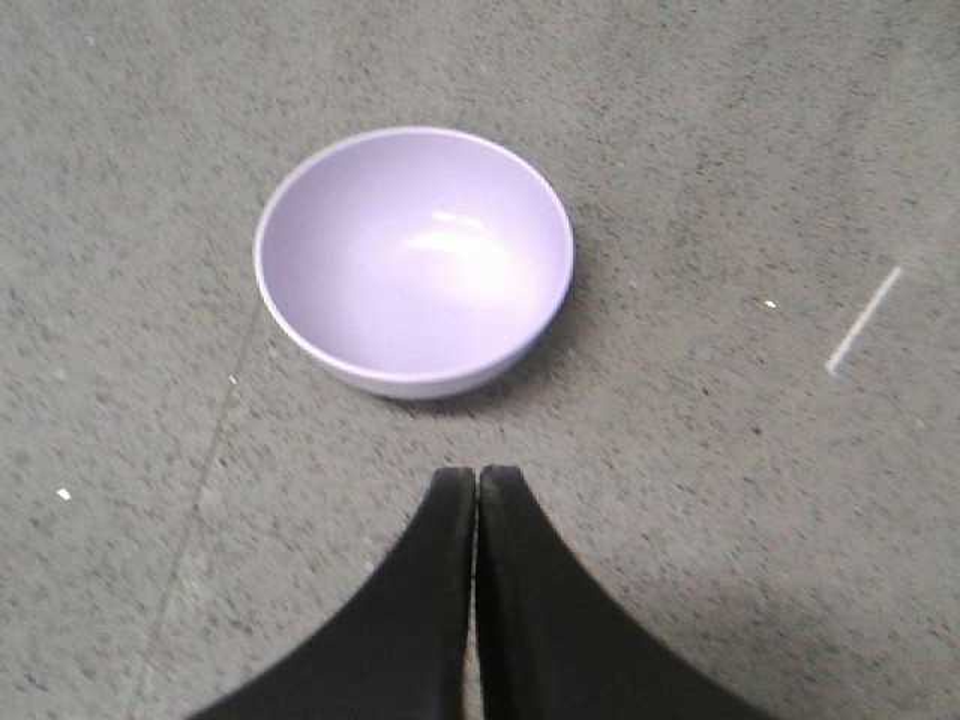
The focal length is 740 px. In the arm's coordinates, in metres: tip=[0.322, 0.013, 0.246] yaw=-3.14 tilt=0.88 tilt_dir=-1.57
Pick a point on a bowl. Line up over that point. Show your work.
Bowl: pixel (414, 246)
Spot straight below the gripper: (466, 656)
Gap right in the picture ≈ -0.029 m
Gap up in the picture ≈ 0.186 m
Picture right, in the arm's axes = (cos(yaw), sin(yaw)) = (cos(-3.14), sin(-3.14)) = (-1.000, -0.002)
Picture up, in the arm's axes = (-sin(yaw), cos(yaw)) = (0.002, -1.000)
Move = gap right · picture right + gap up · picture up = -0.029 · (-1.000, -0.002) + 0.186 · (0.002, -1.000) = (0.029, -0.186) m
Goal = tip + move = (0.322, 0.013) + (0.029, -0.186) = (0.351, -0.173) m
Length of the move = √(0.029² + (-0.186)²) = 0.188 m
Lined up before the move (within 0.02 m)? 0.188 ≥ 0.02, so no
